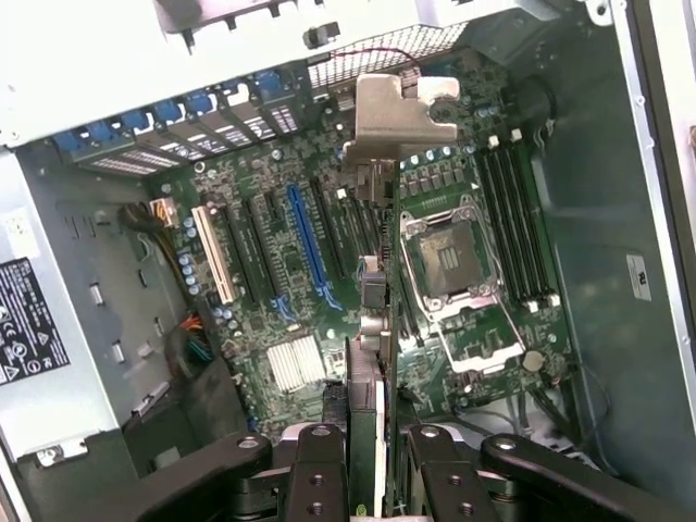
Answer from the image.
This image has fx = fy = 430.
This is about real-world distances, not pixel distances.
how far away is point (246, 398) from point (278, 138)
About 23.5 centimeters.
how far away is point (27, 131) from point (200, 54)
About 9.8 centimeters.
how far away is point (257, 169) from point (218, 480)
About 31.4 centimeters.
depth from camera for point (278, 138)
About 36.8 centimeters.
